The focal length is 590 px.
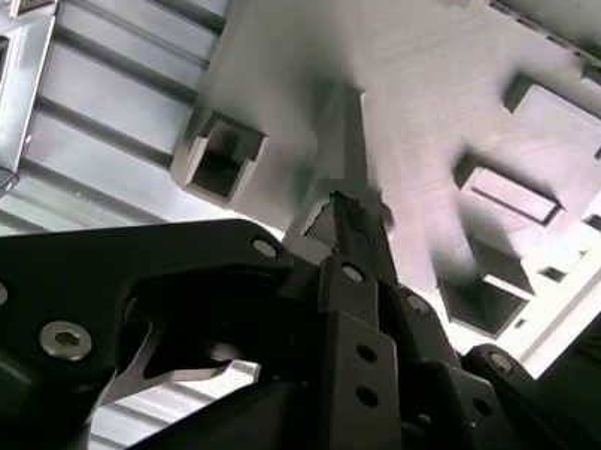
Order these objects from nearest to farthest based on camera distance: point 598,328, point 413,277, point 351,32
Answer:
1. point 351,32
2. point 413,277
3. point 598,328

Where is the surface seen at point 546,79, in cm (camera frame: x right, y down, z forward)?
(12.2, -7.2, 29.6)

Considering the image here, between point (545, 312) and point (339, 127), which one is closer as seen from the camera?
point (339, 127)

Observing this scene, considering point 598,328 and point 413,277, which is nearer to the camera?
point 413,277

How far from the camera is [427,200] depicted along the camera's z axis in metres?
0.33

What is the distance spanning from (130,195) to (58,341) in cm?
27.9

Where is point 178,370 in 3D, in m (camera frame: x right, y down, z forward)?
(-0.023, 0.027, 0.108)

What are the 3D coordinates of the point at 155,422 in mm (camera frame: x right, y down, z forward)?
(-107, 147, 429)

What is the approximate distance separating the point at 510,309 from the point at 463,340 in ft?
0.22

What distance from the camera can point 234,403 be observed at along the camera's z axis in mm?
82

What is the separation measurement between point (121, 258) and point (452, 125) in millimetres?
245

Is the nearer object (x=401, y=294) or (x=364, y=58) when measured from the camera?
(x=401, y=294)

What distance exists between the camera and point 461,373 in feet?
0.34

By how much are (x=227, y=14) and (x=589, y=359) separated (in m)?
1.27

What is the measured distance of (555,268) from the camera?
1.169 ft

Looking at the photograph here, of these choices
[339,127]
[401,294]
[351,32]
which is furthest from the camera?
[351,32]

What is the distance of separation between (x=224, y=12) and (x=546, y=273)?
0.780ft

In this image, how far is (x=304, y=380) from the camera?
94 mm

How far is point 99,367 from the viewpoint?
2.92 inches

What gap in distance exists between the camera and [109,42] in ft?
1.00

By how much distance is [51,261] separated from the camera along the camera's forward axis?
88mm

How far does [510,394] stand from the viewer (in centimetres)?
11.3

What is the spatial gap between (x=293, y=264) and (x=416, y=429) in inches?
1.64
